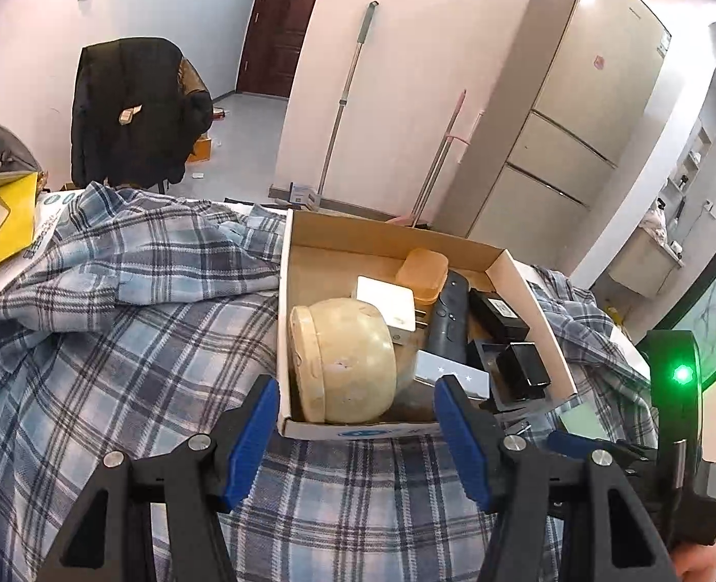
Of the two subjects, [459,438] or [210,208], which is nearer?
[459,438]

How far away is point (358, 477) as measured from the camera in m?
0.168

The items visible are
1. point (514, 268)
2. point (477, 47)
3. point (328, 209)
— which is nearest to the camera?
point (514, 268)

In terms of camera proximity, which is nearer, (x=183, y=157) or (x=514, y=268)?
(x=514, y=268)

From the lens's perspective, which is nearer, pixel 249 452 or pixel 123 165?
pixel 249 452

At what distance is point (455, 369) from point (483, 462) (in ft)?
0.327

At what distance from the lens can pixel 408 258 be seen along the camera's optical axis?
0.297m

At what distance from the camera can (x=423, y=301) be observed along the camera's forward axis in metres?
0.271

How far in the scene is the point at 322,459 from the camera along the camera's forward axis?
0.171 m

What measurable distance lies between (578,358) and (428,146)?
4.742 feet

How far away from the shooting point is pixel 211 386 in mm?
182

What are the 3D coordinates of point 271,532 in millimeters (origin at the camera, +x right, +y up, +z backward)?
(-47, -131, -130)

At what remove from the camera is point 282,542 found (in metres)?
0.127

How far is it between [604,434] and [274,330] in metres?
0.347

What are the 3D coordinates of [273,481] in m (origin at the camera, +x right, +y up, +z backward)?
(-0.049, -0.109, -0.153)

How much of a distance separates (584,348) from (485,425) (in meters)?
0.290

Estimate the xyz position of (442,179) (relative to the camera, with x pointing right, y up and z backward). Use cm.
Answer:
(45.9, 61.3, -160.8)

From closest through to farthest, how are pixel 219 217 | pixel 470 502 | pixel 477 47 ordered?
pixel 470 502 < pixel 219 217 < pixel 477 47

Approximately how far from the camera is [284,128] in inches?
56.45

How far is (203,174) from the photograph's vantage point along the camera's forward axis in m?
1.734

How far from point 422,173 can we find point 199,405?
1.638 metres

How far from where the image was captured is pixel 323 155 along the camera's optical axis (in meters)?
1.534

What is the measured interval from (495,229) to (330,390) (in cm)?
133.8
